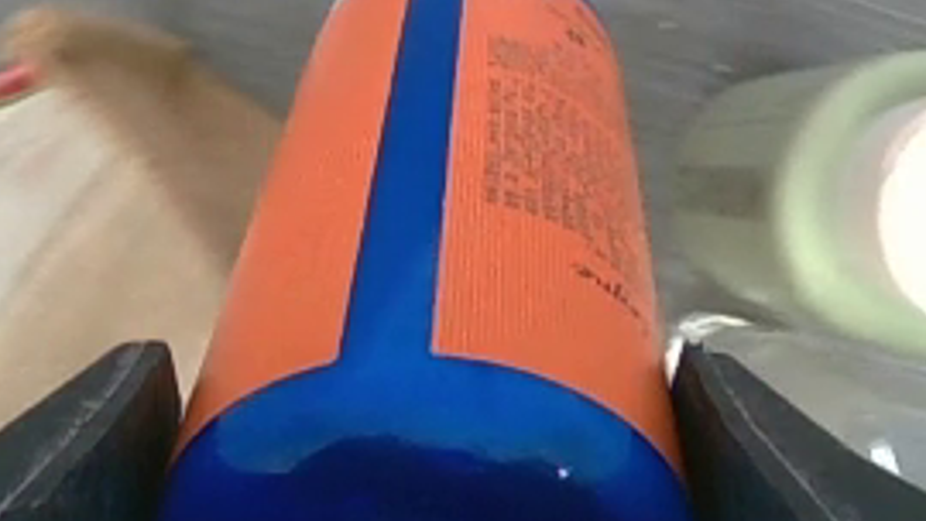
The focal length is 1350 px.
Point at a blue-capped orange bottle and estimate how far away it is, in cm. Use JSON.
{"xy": [433, 406], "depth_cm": 11.4}
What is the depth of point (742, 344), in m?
0.419
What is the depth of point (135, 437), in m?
0.129
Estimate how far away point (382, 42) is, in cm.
18.3
